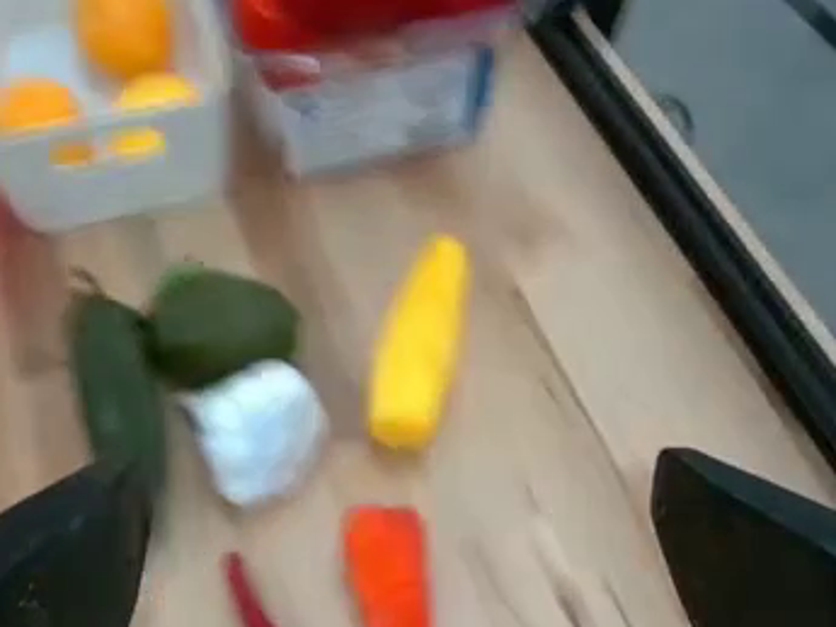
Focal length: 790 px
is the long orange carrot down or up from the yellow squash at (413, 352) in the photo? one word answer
down

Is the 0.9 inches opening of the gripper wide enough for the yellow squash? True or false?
false

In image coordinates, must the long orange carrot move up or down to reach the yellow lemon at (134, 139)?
up

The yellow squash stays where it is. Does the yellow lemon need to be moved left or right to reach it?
right

